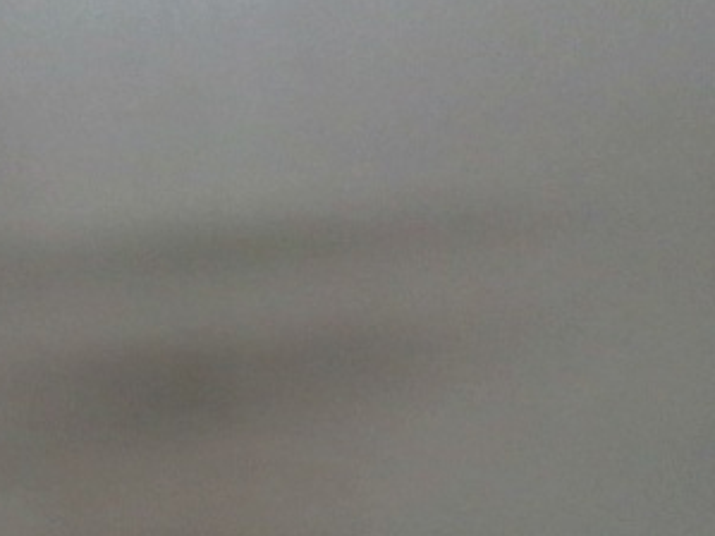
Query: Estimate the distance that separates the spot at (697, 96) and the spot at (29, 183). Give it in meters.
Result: ~0.408 m
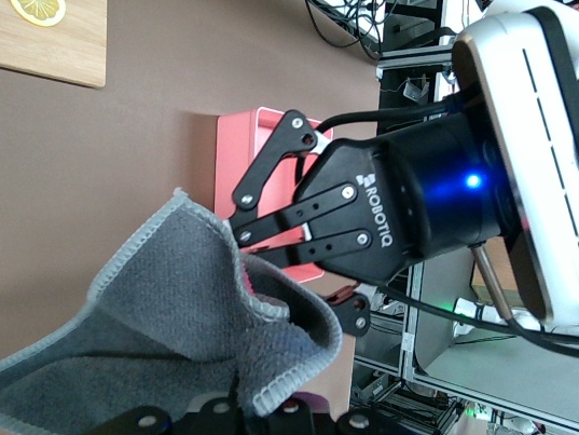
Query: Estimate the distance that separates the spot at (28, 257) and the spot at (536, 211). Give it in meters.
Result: ~0.549 m
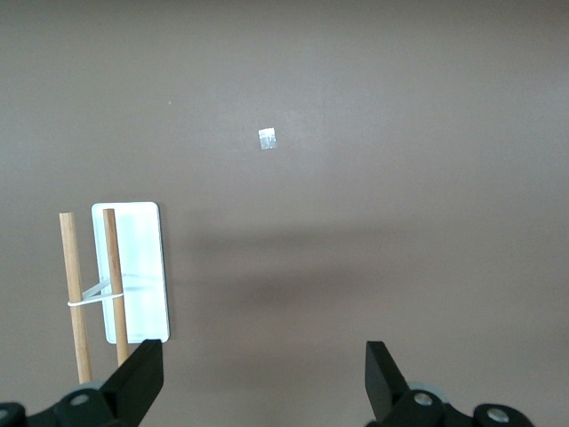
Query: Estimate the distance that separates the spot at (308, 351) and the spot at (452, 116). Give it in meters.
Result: ~0.459 m
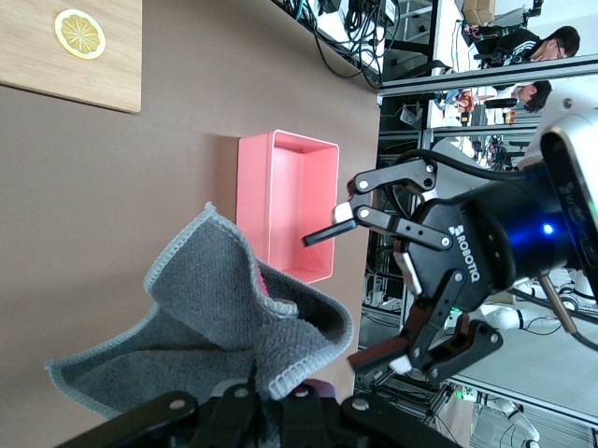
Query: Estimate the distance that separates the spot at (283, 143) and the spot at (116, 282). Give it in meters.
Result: ~0.416 m
